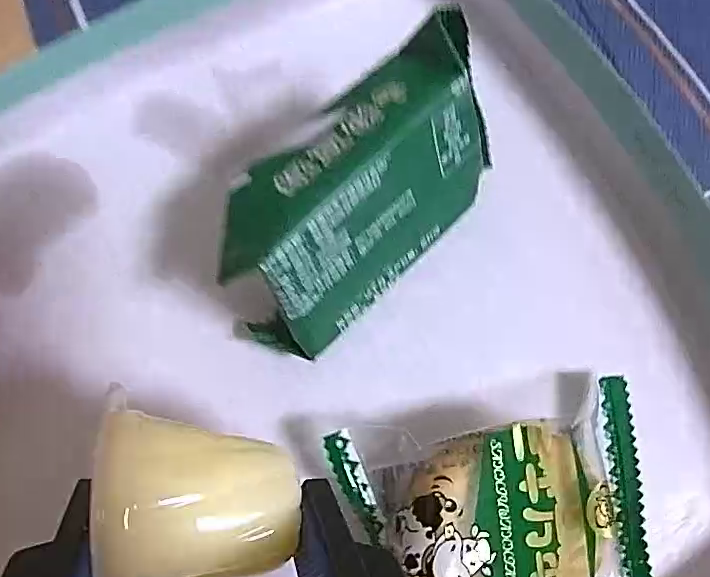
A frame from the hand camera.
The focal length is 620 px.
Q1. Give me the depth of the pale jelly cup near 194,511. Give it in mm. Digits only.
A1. 98

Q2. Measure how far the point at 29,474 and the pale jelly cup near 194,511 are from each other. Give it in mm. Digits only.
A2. 81

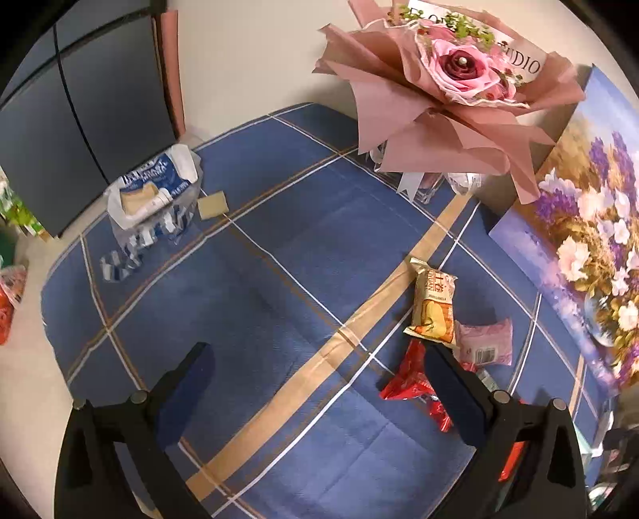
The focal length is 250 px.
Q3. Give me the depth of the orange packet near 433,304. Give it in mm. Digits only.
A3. 239

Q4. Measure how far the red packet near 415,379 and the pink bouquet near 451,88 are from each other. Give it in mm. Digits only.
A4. 280

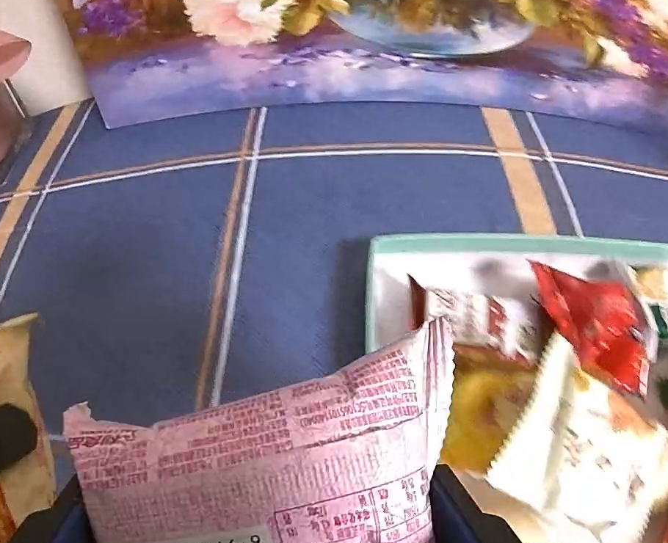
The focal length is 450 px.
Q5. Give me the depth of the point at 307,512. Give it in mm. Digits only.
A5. 87

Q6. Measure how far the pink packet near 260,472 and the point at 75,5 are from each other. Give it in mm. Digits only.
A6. 411

